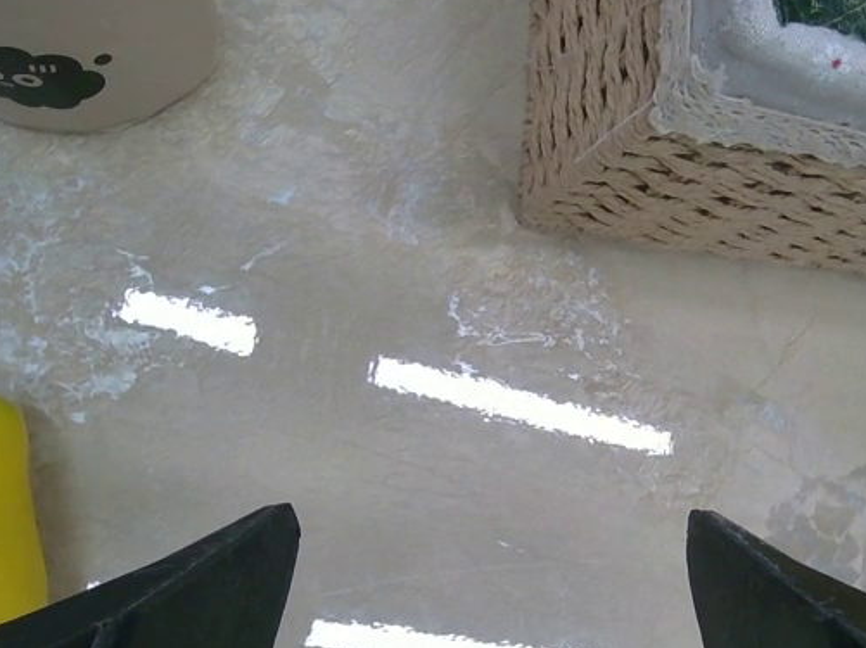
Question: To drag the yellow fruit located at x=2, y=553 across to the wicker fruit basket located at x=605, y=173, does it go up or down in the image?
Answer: up

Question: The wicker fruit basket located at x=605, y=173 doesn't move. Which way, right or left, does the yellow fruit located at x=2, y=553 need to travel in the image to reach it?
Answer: right

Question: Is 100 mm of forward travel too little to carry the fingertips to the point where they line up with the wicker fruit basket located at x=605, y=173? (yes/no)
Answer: yes

